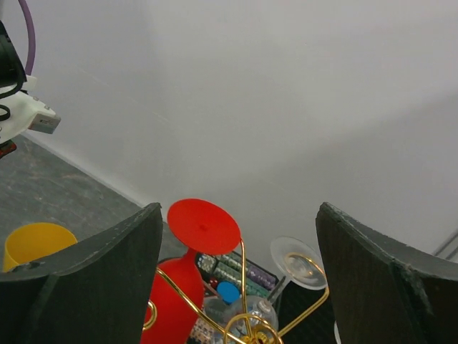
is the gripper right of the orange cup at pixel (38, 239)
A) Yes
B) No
A)
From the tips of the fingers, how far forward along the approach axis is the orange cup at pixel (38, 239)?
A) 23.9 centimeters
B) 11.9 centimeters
B)
